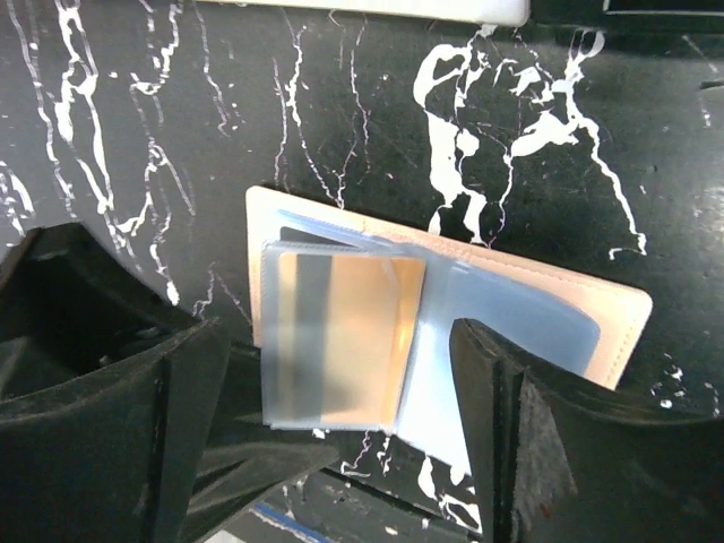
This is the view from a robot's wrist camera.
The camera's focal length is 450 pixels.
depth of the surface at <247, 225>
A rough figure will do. Estimated at 21 cm.
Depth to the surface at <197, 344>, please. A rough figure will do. That's 12 cm.
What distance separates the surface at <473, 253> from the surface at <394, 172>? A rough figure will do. They're about 4 cm apart.
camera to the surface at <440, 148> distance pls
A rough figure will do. The depth is 15 cm.
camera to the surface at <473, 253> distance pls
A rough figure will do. That's 16 cm.
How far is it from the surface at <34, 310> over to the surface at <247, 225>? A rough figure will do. It comes to 9 cm.
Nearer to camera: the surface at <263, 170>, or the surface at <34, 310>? The surface at <34, 310> is the nearer one.
